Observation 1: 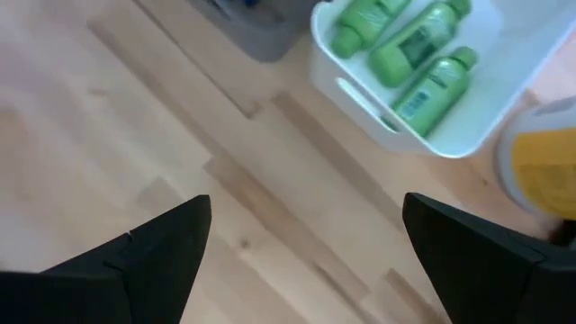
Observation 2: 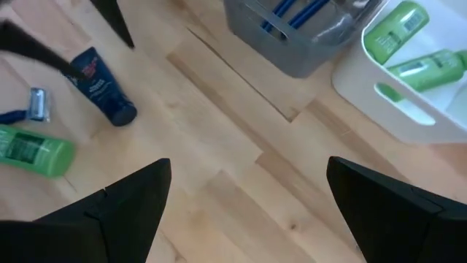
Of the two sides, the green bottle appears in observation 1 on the right.
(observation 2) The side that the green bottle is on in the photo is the left.
